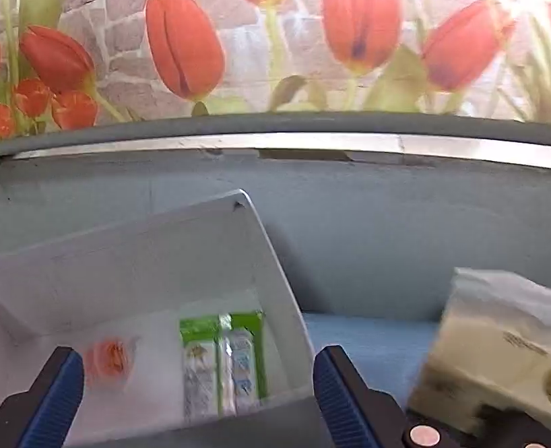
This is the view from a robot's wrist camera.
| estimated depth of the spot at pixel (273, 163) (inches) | 16 |
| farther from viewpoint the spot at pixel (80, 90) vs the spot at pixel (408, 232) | spot at pixel (408, 232) |
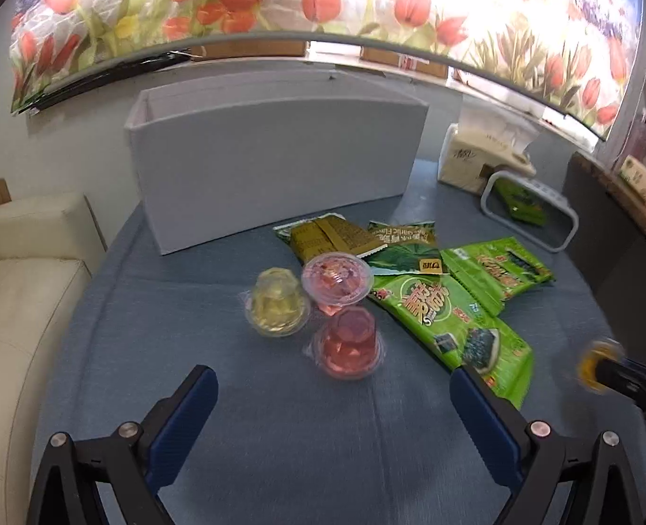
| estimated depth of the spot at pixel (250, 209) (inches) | 10 |
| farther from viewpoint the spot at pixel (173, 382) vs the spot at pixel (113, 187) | spot at pixel (113, 187) |
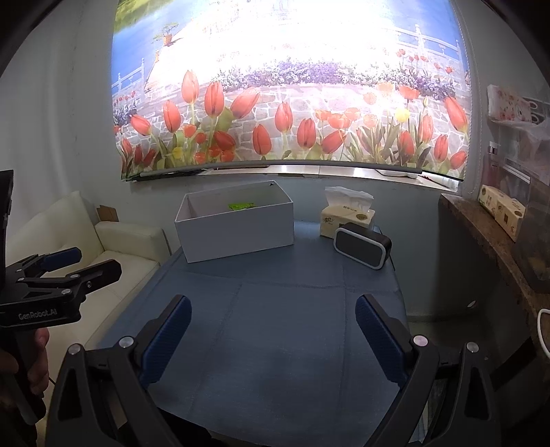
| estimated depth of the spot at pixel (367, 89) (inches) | 18 |
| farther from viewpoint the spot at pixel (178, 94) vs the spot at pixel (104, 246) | spot at pixel (104, 246) |
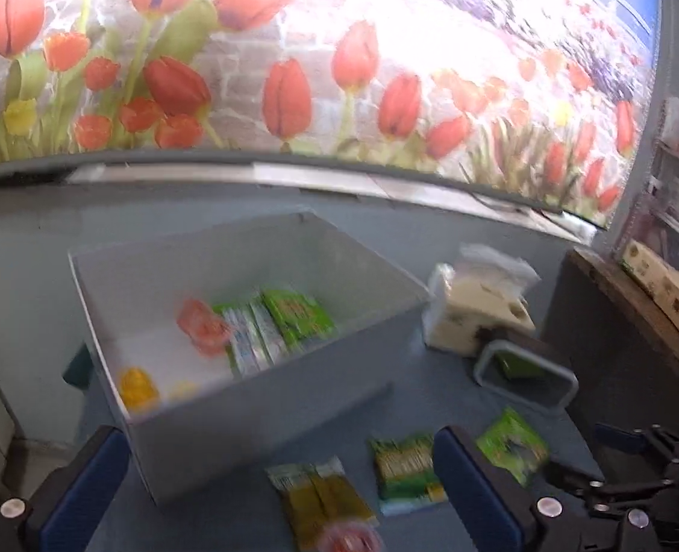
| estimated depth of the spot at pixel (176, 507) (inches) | 9 |
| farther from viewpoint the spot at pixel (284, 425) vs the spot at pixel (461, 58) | spot at pixel (461, 58) |
